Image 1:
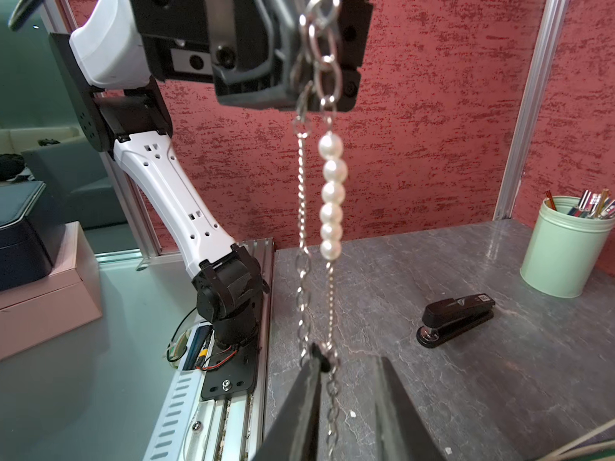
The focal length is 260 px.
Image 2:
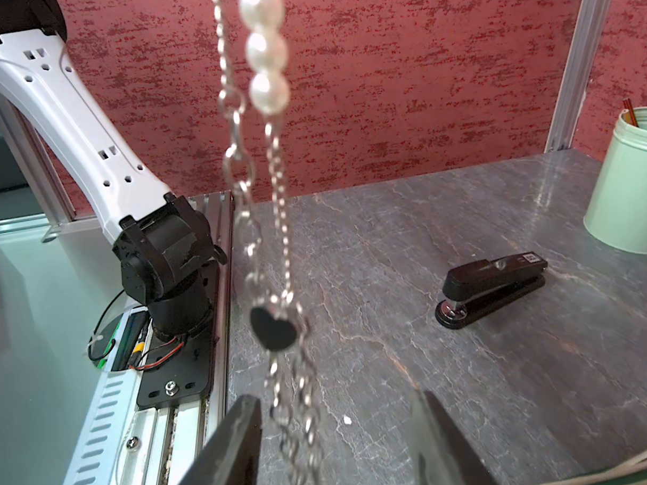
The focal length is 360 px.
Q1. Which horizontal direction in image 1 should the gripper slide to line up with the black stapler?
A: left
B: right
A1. B: right

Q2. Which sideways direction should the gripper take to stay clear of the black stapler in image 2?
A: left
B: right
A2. A: left

